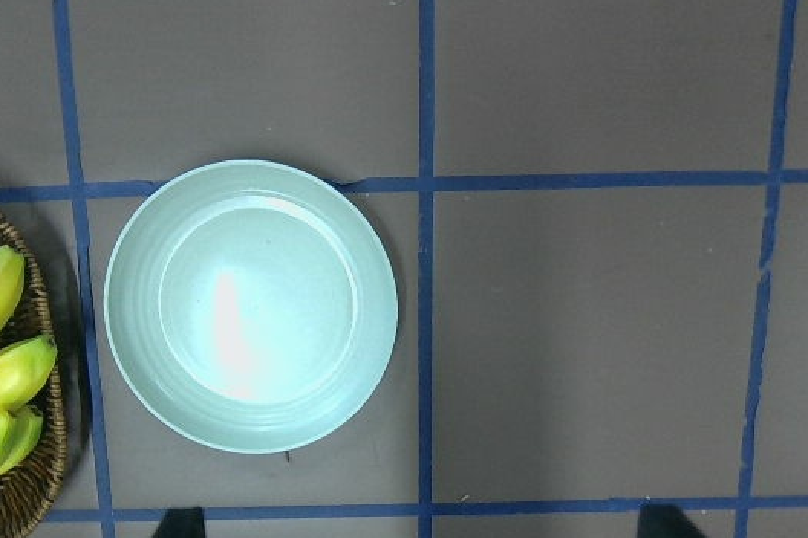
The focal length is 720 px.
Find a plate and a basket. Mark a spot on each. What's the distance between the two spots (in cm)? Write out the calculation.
Plate: pixel (251, 306), depth ≈ 49.4 cm
Basket: pixel (37, 488), depth ≈ 49.5 cm
Offset across the image ≈ 19.5 cm
Depth offset = 49.5 - 49.4 = 0.1 cm
Straight-line distance = √(offset across the image² + depth offset²) = √(19.5² + 0.1²) = 19.5 cm
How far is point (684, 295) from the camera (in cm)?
50.4
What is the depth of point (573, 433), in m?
0.52
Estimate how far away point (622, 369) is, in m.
0.51
